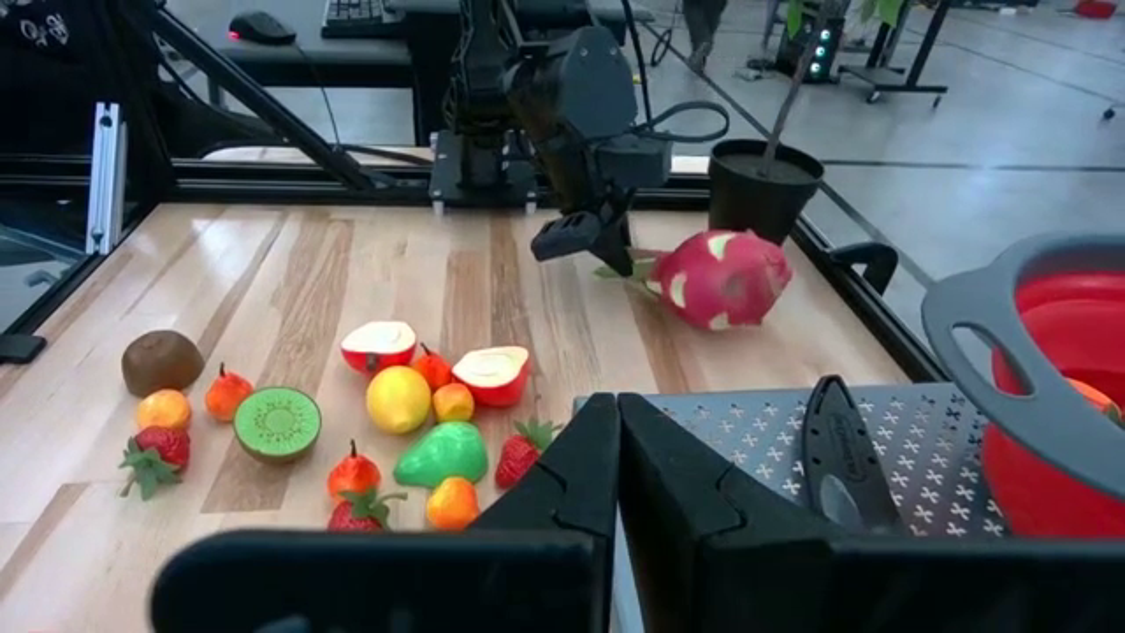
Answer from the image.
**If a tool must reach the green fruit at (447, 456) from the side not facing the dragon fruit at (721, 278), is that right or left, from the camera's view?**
left

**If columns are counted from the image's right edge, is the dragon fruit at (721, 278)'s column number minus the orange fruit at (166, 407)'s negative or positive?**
negative

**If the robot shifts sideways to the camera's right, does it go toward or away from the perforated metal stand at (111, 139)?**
away from

